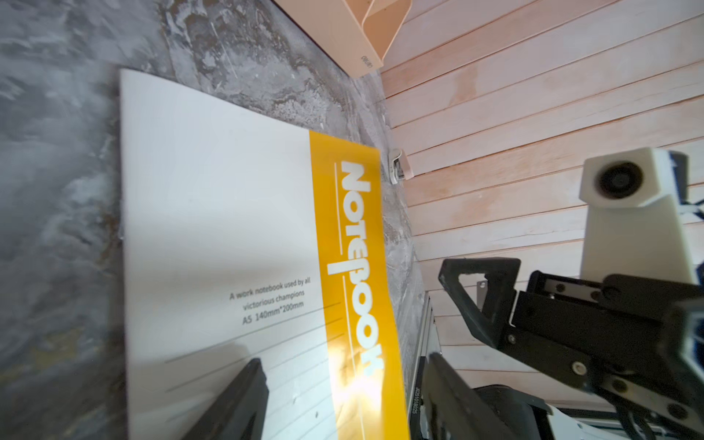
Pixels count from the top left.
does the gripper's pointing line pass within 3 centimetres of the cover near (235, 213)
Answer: No
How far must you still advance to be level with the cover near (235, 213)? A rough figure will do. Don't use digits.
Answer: Five centimetres
